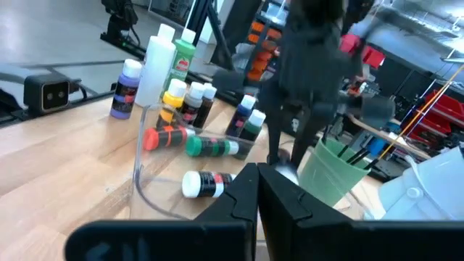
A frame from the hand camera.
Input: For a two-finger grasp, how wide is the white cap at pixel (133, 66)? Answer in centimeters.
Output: 2.7 cm.
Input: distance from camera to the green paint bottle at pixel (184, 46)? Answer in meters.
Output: 0.516 m.
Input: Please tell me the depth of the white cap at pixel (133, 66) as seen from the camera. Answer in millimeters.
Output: 382 mm.
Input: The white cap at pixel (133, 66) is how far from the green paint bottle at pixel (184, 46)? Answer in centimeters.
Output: 16.5 cm.
